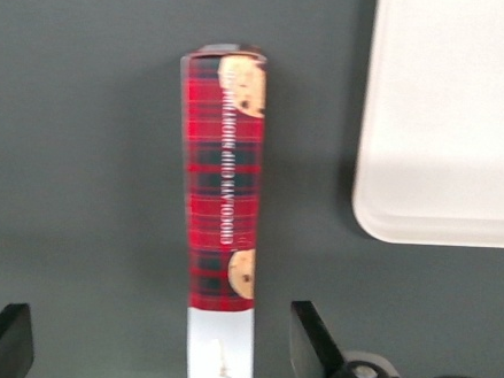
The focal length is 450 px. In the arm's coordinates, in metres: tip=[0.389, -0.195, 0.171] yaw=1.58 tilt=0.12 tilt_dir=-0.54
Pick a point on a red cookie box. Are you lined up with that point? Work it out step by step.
Red cookie box: pixel (225, 223)
Spot straight below the gripper: (186, 171)
Error right in the picture ≈ 0.027 m
Error up in the picture ≈ -0.002 m
Picture right, in the arm's axes = (cos(yaw), sin(yaw)) = (cos(1.58), sin(1.58)) = (-0.009, 1.000)
Picture up, in the arm's axes = (-sin(yaw), cos(yaw)) = (-1.000, -0.009)
Move = error right * picture right + error up * picture up = 0.027 * (-0.009, 1.000) + (-0.002) * (-1.000, -0.009) = (0.002, 0.027) m
Goal = tip + move = (0.389, -0.195) + (0.002, 0.027) = (0.391, -0.168) m
Length of the move = sqrt(0.002^2 + 0.027^2) = 0.027 m
Lined up (within 0.02 m)? 0.027 >= 0.02, so no
